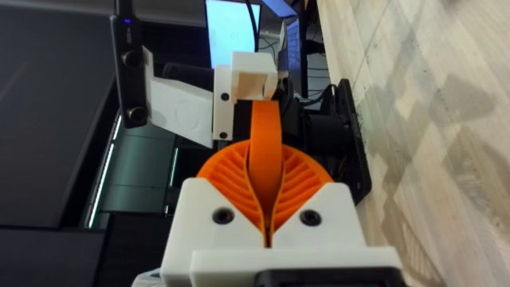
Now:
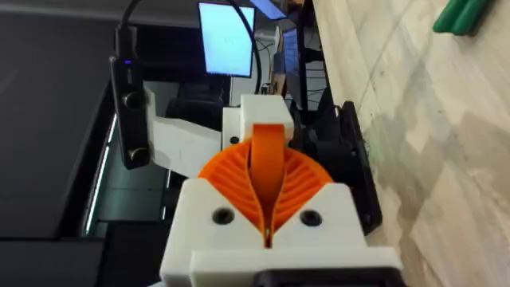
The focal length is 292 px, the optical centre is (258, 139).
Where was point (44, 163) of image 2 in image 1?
[49, 155]
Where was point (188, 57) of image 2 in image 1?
[194, 55]
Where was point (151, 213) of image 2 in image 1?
[153, 206]
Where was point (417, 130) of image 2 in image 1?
[405, 94]
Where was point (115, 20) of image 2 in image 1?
hidden
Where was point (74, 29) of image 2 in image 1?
[83, 25]
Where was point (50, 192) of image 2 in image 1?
[54, 183]
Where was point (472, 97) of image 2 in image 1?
[454, 52]
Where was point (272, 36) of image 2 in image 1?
[278, 34]
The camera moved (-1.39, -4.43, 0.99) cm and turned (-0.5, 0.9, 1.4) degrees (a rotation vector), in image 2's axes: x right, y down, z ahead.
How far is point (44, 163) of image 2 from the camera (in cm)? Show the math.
Same point in image 1: (49, 155)
Lens distortion: small
Corrected for the turn = (49, 155) rotated by (0.5, -0.9, -1.4) degrees = (43, 158)
Shift in y = 158 - 163 = -5 px, too small to triangulate
Depth by eye ≈ 233.2 cm
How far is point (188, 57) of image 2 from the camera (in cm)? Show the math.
Same point in image 1: (194, 55)
Lens distortion: small
Corrected for the turn = (194, 55) rotated by (0.5, -0.9, -1.4) degrees = (187, 54)
Shift in y = 54 - 57 = -3 px, too small to triangulate
Depth by eye ≈ 368.9 cm
